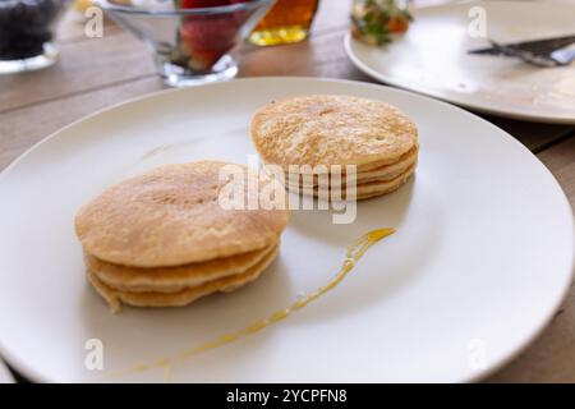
<question>What's the range from the camera to the point at <203, 203>? I need it in centimeters.</question>
<answer>about 39.7 centimeters</answer>
<question>distance from camera to the point at <574, 77>? I need it in centimeters.</question>
<answer>about 56.7 centimeters</answer>
<question>Compute the depth of the strawberry at <208, 38> in camera coordinates. I need it in centimeters.</question>
<answer>about 58.2 centimeters</answer>
<question>Camera distance of the small pancake at <175, 217>? I need it in centimeters.</question>
<answer>about 38.5 centimeters</answer>
